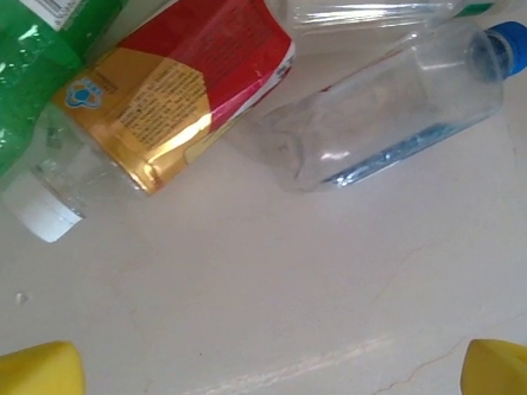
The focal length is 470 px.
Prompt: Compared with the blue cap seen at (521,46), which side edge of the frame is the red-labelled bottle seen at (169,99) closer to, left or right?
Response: left

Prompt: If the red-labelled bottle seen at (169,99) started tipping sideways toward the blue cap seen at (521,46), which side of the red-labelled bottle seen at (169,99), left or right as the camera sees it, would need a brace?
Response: right

